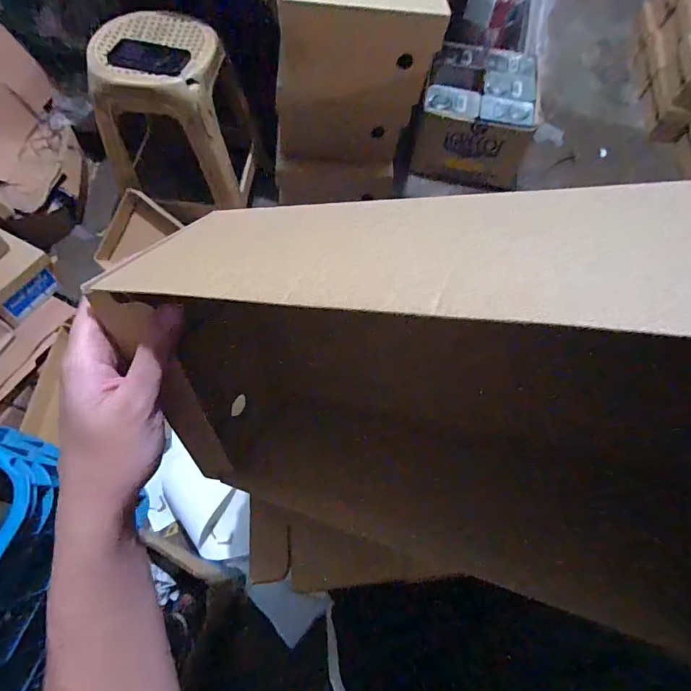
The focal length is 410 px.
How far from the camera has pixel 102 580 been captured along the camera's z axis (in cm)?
25.0

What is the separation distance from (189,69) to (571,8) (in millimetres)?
1645

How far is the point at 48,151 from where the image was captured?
1135 millimetres

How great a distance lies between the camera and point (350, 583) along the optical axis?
1.161 ft

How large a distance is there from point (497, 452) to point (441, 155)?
1154 millimetres

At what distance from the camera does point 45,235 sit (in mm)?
1121

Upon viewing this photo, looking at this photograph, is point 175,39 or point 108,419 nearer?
point 108,419

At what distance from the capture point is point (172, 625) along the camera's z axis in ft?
2.269

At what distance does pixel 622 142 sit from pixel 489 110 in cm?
55.0

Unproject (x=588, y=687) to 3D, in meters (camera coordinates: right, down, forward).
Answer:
(0.181, 0.255, 0.305)

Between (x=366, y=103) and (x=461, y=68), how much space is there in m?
0.810

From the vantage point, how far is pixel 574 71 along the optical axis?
4.831 feet

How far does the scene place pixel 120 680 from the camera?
10.08 inches

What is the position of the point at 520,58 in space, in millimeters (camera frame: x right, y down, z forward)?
(507, -835, 1187)

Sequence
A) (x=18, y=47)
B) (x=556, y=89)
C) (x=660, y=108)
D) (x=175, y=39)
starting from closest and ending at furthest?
(x=175, y=39)
(x=18, y=47)
(x=660, y=108)
(x=556, y=89)

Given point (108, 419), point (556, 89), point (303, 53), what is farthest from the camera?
point (556, 89)

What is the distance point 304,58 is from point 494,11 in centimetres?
84.8

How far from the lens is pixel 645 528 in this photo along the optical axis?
0.251 m

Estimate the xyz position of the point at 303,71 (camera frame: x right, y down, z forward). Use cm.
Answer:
(-6.6, -42.6, 63.5)

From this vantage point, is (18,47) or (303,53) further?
(18,47)

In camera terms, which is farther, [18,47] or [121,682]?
[18,47]

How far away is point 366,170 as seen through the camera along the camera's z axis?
0.714 meters

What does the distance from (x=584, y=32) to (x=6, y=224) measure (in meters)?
2.063
